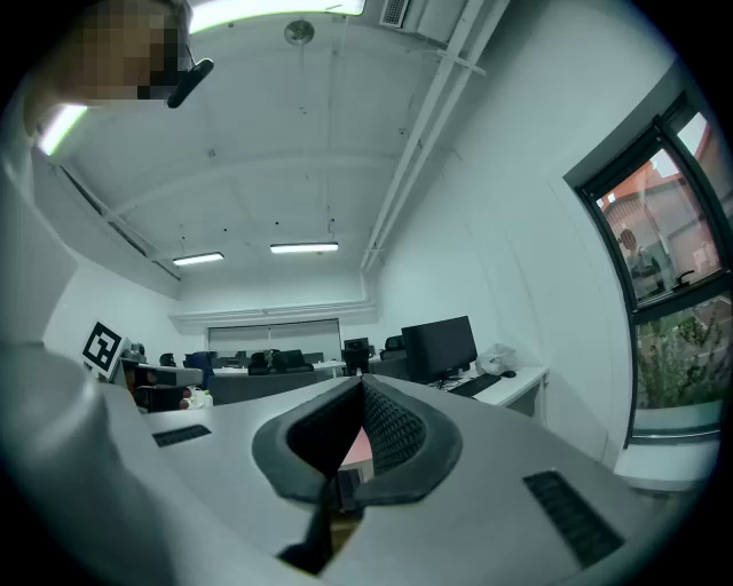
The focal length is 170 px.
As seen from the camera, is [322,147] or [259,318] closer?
[322,147]

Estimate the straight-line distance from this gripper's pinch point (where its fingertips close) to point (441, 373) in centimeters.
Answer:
133.7

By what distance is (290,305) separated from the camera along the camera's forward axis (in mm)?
3646

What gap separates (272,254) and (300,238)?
833 millimetres

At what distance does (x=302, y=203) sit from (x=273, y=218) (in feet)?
2.169

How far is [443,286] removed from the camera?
1925 millimetres

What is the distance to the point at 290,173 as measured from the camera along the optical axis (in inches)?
82.54

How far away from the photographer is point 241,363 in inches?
136.76

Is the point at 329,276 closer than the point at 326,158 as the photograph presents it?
No

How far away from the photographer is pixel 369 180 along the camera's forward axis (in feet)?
7.956

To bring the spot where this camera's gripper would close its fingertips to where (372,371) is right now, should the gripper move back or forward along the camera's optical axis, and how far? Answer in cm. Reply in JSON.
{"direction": "forward", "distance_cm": 102.2}

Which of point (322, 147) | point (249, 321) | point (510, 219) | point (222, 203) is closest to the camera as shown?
point (510, 219)

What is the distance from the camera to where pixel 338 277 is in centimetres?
416.6

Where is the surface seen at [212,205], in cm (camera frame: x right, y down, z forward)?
(-254.0, -140.3, 217.4)

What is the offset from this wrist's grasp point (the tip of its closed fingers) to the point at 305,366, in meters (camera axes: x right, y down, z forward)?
(-0.605, 0.766, 1.558)

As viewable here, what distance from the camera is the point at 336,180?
2346 millimetres

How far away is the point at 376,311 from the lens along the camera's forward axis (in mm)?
4485

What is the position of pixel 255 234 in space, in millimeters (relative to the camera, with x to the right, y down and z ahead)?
(-2167, -1103, 3060)

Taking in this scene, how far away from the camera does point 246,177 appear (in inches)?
77.27

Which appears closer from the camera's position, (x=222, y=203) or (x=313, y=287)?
(x=222, y=203)

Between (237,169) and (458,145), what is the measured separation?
2738 millimetres

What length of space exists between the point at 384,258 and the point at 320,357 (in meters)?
2.722

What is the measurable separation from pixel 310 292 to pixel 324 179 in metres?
2.476

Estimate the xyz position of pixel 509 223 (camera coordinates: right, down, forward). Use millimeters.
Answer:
(1101, -493, 1031)

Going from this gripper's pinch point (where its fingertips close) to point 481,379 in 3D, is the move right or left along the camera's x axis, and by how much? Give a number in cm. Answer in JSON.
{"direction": "right", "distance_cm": 78.5}

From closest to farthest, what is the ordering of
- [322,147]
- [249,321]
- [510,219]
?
[510,219], [322,147], [249,321]

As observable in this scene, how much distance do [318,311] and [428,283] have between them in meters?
2.707
